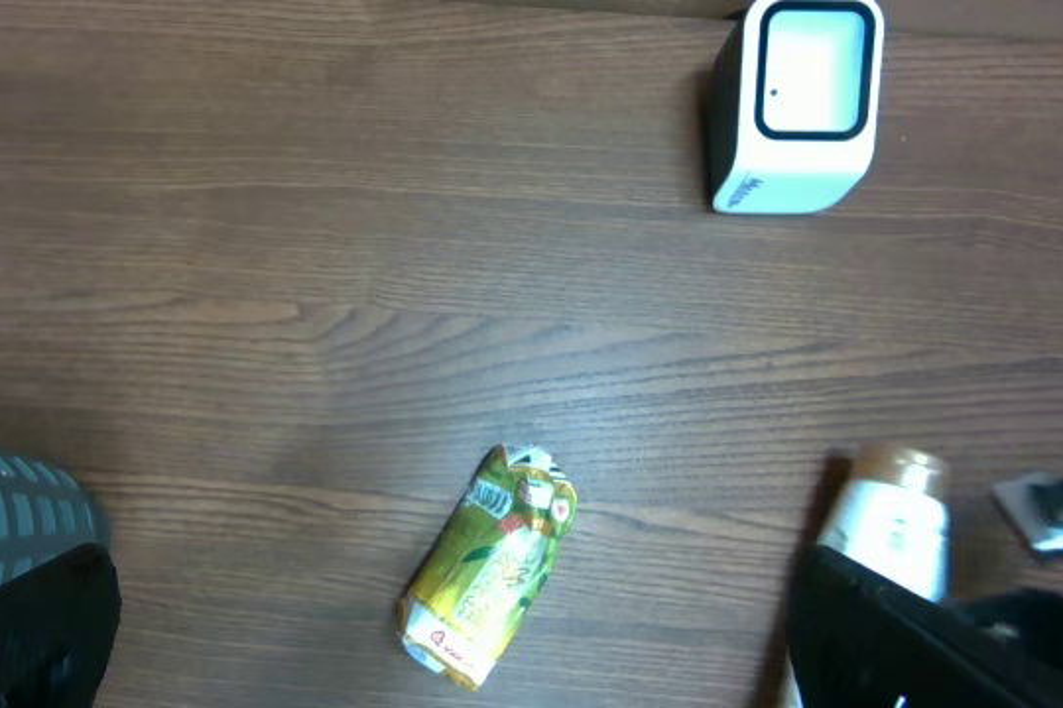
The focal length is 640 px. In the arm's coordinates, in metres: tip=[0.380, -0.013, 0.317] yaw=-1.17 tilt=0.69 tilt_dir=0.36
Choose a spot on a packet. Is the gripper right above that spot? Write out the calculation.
Packet: pixel (485, 571)
Spot straight below the gripper: (423, 526)
Error right in the picture ≈ 0.036 m
Error up in the picture ≈ -0.024 m
Picture right, in the arm's axes = (cos(yaw), sin(yaw)) = (cos(-1.17), sin(-1.17)) = (0.390, -0.921)
Picture up, in the arm's axes = (-sin(yaw), cos(yaw)) = (0.921, 0.390)
Move = error right × picture right + error up × picture up = 0.036 × (0.390, -0.921) + (-0.024) × (0.921, 0.390) = (-0.008, -0.043) m
Goal = tip + move = (0.380, -0.013) + (-0.008, -0.043) = (0.372, -0.056) m
Distance to move = √((-0.008)² + (-0.043)²) = 0.044 m
Lined up (within 0.02 m)? 0.044 ≥ 0.02, so no
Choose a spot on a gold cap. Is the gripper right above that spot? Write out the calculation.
Gold cap: pixel (896, 465)
Spot straight below the gripper: (423, 526)
Error right in the picture ≈ 0.290 m
Error up in the picture ≈ 0.039 m
Picture right, in the arm's axes = (cos(yaw), sin(yaw)) = (cos(-1.17), sin(-1.17)) = (0.390, -0.921)
Picture up, in the arm's axes = (-sin(yaw), cos(yaw)) = (0.921, 0.390)
Move = error right × picture right + error up × picture up = 0.290 × (0.390, -0.921) + 0.039 × (0.921, 0.390) = (0.149, -0.252) m
Goal = tip + move = (0.380, -0.013) + (0.149, -0.252) = (0.529, -0.265) m
Distance to move = √(0.149² + (-0.252)²) = 0.293 m
Lined up (within 0.02 m)? 0.293 ≥ 0.02, so no
